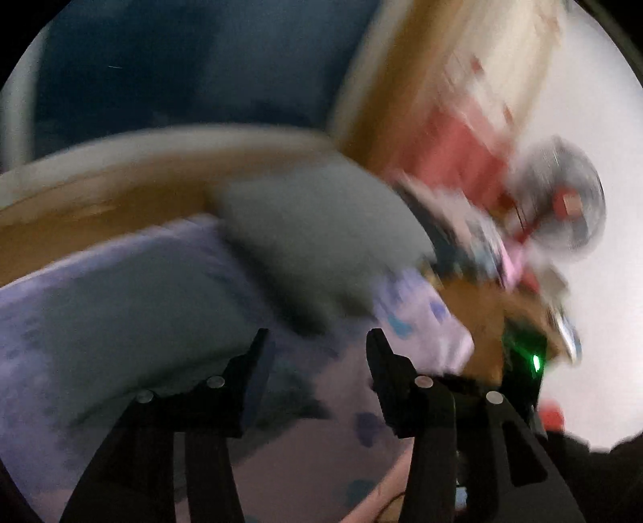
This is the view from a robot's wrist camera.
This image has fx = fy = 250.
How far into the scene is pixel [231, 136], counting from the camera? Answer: Its depth is about 0.382 m.
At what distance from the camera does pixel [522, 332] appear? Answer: It's roughly 0.130 m from the lens.
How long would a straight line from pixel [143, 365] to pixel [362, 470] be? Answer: 0.244 m
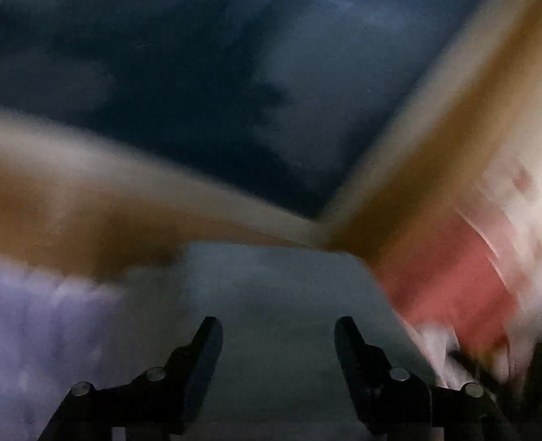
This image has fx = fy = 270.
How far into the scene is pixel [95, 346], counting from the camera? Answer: Its depth is about 0.193 m.
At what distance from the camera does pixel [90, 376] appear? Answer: It's roughly 0.169 m from the lens.
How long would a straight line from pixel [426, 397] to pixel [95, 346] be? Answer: 0.264 m
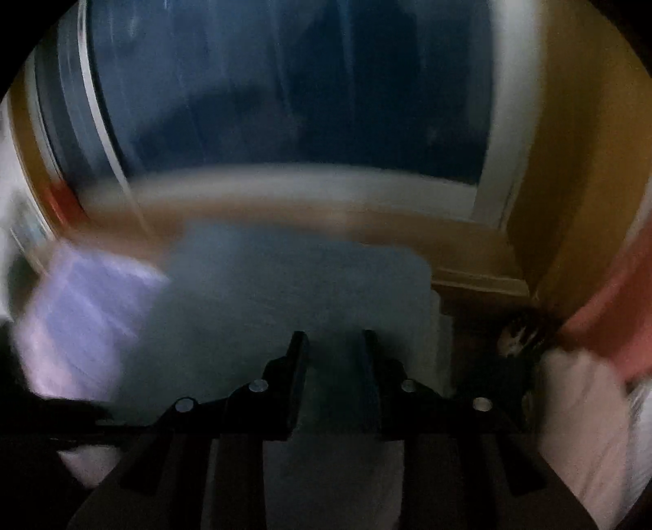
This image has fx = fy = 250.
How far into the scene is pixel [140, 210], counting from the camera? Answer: Its depth is about 0.442 m.
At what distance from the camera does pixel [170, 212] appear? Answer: It's roughly 0.408 m from the lens.
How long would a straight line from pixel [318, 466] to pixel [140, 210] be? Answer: 0.594 m
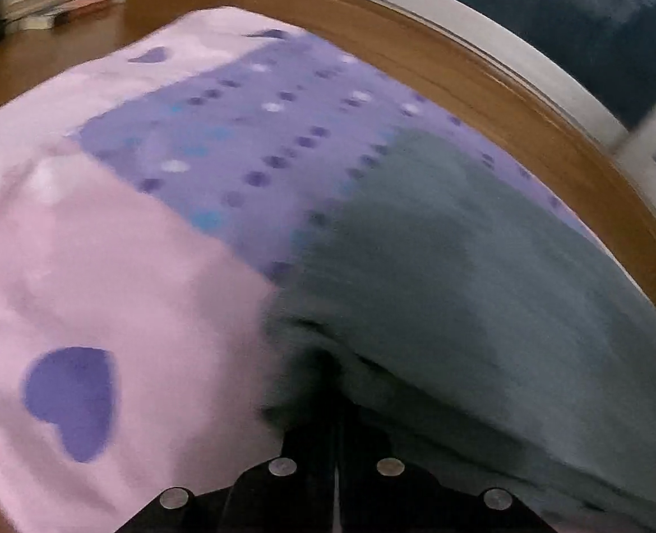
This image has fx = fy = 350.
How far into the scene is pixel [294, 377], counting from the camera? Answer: Its depth is about 0.100 m.
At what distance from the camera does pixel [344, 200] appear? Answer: It's roughly 0.143 m from the lens.
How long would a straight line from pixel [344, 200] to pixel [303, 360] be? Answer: 0.070 m
